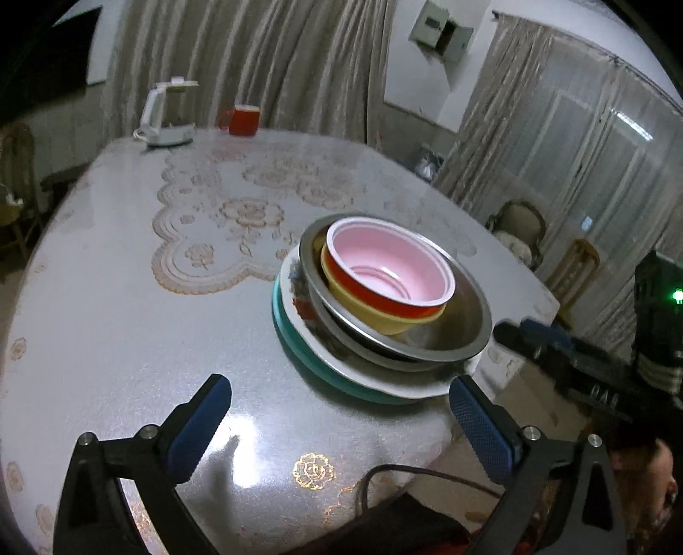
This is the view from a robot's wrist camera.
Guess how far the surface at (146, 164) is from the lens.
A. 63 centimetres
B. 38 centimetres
B.
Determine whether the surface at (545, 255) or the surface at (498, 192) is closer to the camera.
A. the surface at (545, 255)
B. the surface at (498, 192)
A.
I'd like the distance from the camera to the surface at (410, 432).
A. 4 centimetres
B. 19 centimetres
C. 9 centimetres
B.
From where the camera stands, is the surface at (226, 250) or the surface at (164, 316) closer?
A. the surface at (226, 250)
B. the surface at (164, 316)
B.
